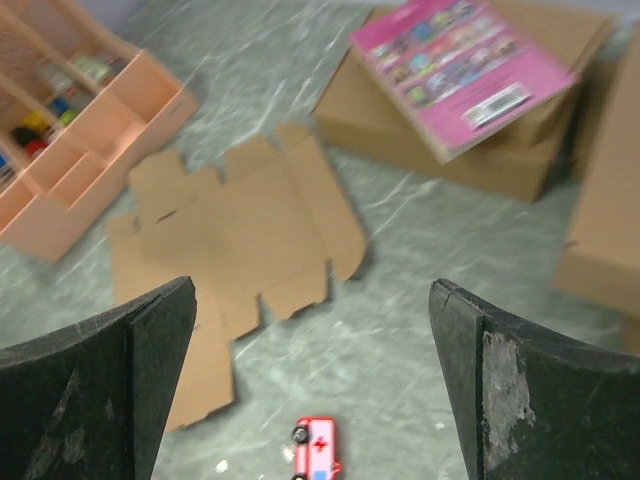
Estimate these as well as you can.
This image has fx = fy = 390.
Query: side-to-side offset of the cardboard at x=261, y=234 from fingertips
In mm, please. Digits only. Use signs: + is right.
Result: -79
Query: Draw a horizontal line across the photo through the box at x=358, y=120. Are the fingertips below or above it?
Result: below
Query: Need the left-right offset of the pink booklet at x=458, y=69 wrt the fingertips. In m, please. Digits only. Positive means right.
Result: +0.127
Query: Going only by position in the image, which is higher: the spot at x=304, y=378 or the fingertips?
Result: the fingertips
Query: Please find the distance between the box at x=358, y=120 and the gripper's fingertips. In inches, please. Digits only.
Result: 12.7
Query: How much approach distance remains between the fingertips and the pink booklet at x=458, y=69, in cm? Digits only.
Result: 28.0
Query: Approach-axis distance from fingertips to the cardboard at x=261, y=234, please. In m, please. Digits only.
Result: 0.230
